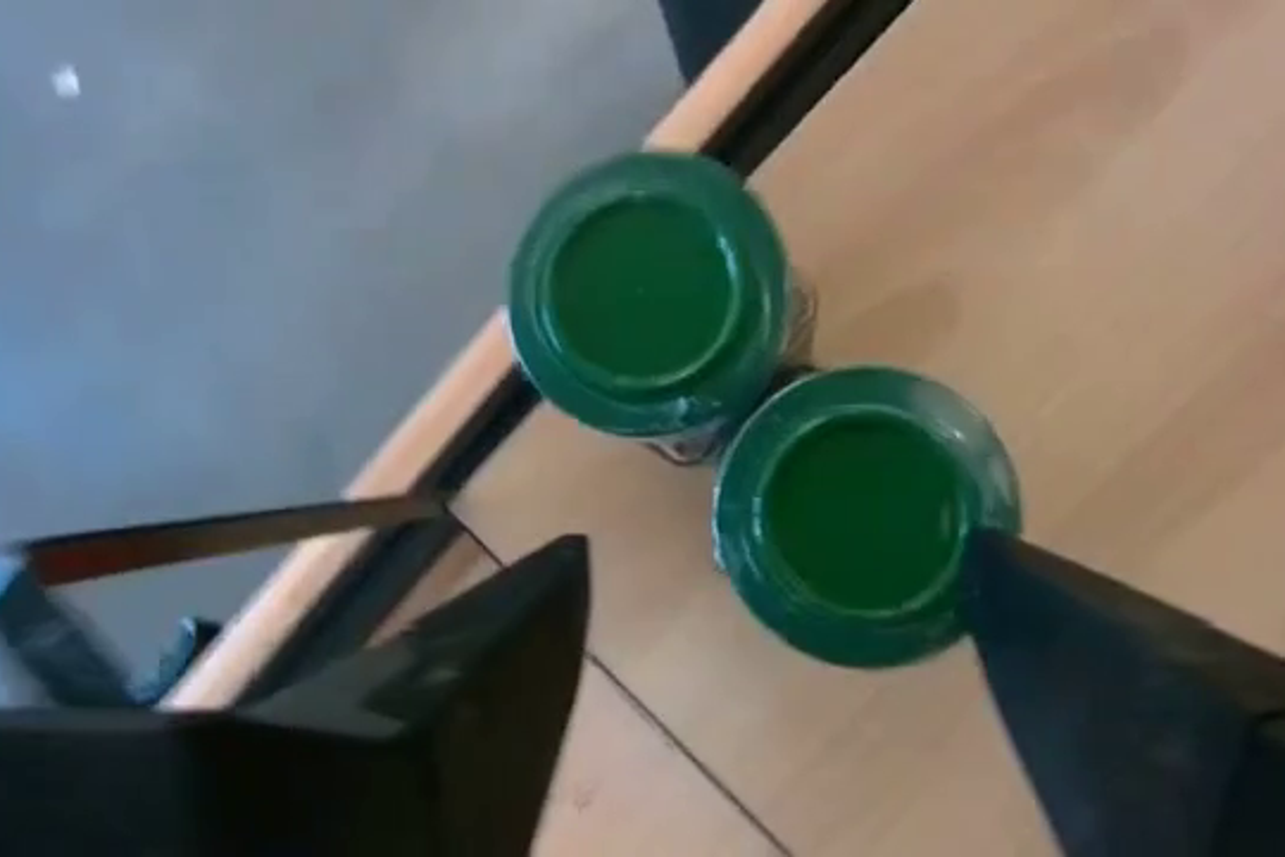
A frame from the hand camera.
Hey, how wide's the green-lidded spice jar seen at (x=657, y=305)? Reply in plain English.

I'd estimate 4.3 cm.

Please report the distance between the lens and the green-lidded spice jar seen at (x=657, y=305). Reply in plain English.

Somewhere near 11.2 cm.

